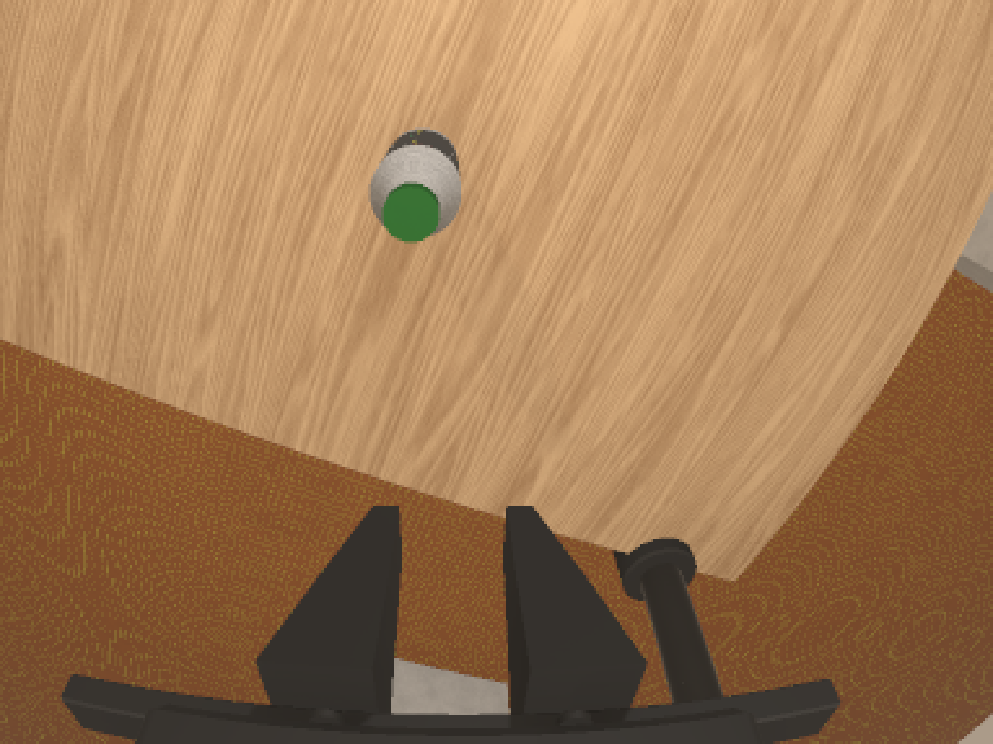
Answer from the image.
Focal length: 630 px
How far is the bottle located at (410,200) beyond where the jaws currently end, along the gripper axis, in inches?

9 inches

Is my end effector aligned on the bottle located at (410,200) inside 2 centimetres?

no

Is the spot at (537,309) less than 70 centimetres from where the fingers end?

yes

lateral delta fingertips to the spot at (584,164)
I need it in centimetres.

right: 11 centimetres

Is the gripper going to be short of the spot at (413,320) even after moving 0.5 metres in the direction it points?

no

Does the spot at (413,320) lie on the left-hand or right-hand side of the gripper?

left

